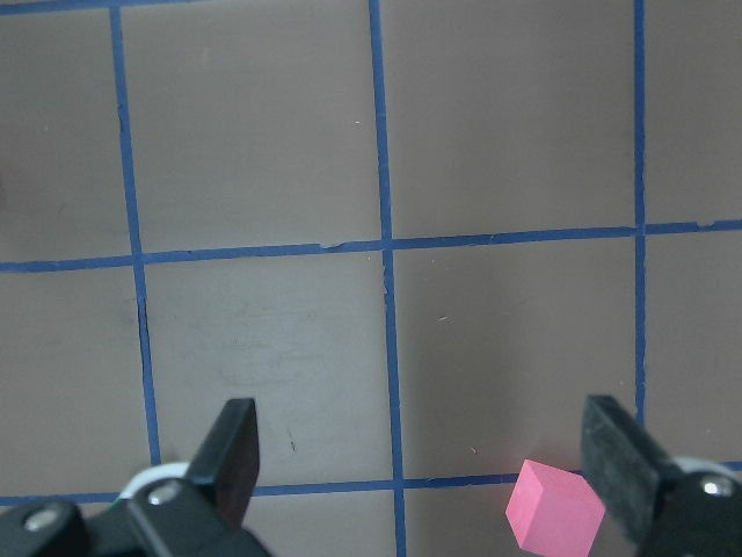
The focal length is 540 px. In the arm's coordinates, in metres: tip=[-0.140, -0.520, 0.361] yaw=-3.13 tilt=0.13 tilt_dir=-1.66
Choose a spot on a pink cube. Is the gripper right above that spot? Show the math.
Pink cube: at (554, 511)
Spot straight below the gripper: (396, 289)
Gap right in the image ≈ 0.131 m
Gap up in the image ≈ -0.185 m
Image right, in the arm's axes = (cos(yaw), sin(yaw)) = (cos(-3.13), sin(-3.13)) = (-1.000, -0.012)
Image up, in the arm's axes = (-sin(yaw), cos(yaw)) = (0.012, -1.000)
Move = gap right * image right + gap up * image up = 0.131 * (-1.000, -0.012) + (-0.185) * (0.012, -1.000) = (-0.133, 0.183) m
Target = tip + move = (-0.140, -0.520) + (-0.133, 0.183) = (-0.273, -0.337) m
Length of the move = sqrt((-0.133)^2 + 0.183^2) = 0.226 m
Lined up (within 0.02 m)? 0.226 >= 0.02, so no
